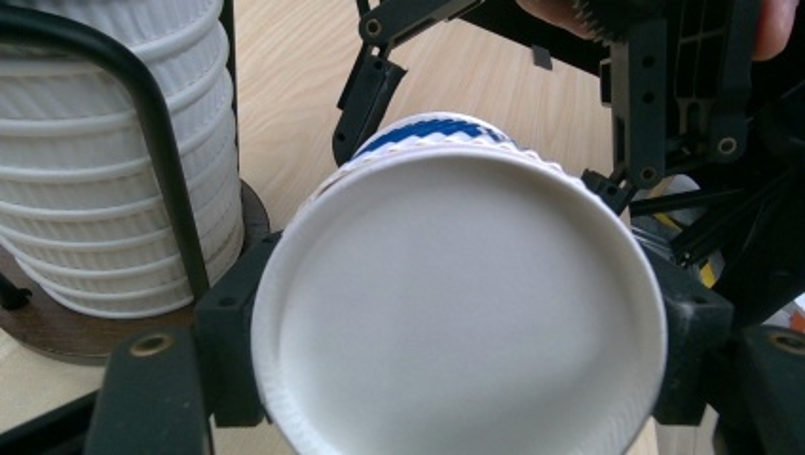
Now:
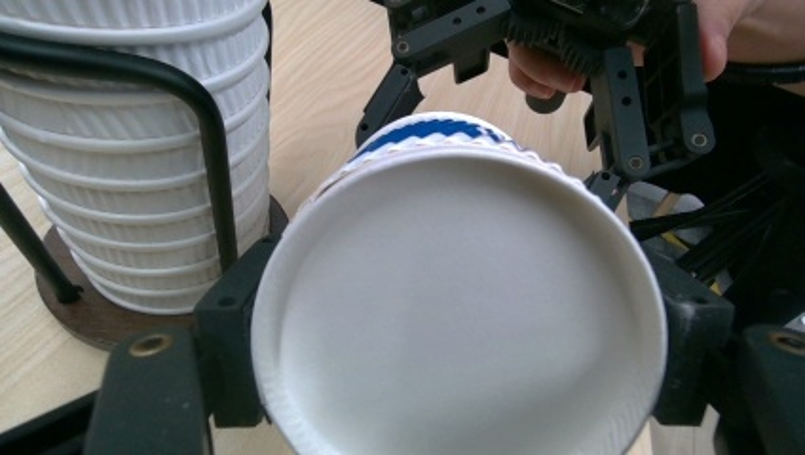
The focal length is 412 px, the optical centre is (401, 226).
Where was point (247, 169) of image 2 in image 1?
[208, 155]
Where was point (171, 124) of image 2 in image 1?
[101, 100]
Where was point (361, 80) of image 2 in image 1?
[345, 59]
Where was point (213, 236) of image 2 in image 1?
[170, 231]
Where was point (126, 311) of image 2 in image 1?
[80, 317]
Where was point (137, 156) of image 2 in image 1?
[63, 140]
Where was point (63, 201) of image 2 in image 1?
out of view
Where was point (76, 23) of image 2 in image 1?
out of view
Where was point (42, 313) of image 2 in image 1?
out of view
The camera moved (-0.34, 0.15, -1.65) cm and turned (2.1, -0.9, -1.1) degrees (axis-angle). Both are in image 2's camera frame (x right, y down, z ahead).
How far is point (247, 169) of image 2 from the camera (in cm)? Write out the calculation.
In image 1: (208, 155)
Lens distortion: small
With the camera's turn undone = (208, 155) rotated by (-2.1, 0.9, 1.1) degrees = (218, 167)
Shift in x = 218 - 247 = -29 px
Pixels from centre = 218 - 401 = -183 px
Depth = (focal length * move right - pixels from centre * move ahead) / shift = (412 * (-0.34) - (-183) * (-1.65)) / (-29) = (-140.08 - 301.95) / (-29) = -442.03 / (-29) = 15.2 cm
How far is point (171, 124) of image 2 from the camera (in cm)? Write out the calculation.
In image 1: (101, 100)
Lens distortion: small
With the camera's turn undone = (101, 100) rotated by (-2.1, 0.9, 1.1) degrees = (116, 112)
Shift in x = 116 - 171 = -55 px
Pixels from centre = 116 - 401 = -285 px
Depth = (focal length * move right - pixels from centre * move ahead) / shift = (412 * (-0.34) - (-285) * (-1.65)) / (-55) = (-140.08 - 470.25) / (-55) = -610.33 / (-55) = 11.1 cm
